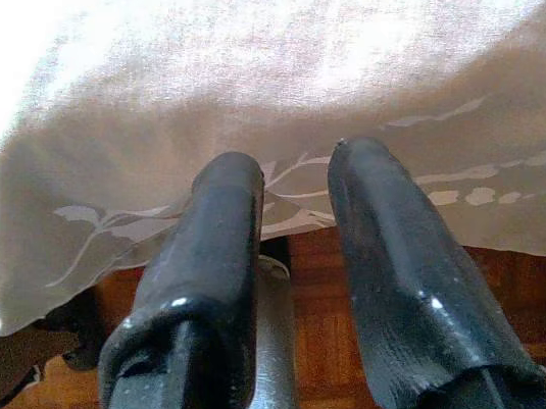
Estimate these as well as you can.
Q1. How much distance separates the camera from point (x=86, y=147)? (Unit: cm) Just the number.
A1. 14.0

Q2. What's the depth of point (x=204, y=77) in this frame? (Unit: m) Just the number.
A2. 0.133

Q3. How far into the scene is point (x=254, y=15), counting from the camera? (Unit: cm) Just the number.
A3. 12.7

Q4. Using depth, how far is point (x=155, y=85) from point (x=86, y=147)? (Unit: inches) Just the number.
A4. 1.2

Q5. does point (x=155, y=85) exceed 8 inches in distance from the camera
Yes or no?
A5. no

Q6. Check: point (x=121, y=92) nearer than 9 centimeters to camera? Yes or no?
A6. no

